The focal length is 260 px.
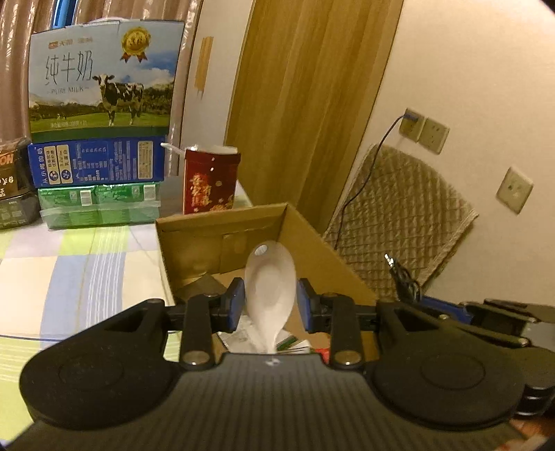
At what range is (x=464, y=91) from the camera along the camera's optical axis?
0.500 meters

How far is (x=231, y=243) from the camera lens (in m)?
0.398

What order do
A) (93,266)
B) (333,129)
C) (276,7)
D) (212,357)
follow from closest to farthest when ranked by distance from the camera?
(212,357), (93,266), (276,7), (333,129)

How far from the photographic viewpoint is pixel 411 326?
79 millimetres

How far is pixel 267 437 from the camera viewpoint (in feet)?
0.119

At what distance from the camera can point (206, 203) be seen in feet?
1.626

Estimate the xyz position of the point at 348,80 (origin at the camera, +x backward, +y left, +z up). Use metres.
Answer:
(-0.703, -0.237, 0.440)

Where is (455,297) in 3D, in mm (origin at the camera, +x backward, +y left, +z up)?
(-596, -536, -225)

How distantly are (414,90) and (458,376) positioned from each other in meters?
0.854

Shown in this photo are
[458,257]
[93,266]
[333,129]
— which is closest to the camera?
[93,266]

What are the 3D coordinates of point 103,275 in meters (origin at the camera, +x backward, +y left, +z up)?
(-0.361, 0.284, -0.091)

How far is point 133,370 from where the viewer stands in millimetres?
49

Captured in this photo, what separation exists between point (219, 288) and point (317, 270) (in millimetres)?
148

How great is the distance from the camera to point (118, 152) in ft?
1.262

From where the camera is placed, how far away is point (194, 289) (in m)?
0.361

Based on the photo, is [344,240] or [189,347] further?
[344,240]

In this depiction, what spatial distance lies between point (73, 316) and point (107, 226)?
21.7 cm

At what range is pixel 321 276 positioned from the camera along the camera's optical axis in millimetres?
367

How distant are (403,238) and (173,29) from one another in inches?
29.21

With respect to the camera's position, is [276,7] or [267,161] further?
[267,161]

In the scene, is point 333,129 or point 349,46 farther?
point 333,129

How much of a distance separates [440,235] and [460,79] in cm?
44.9

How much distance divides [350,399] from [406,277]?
0.572ft
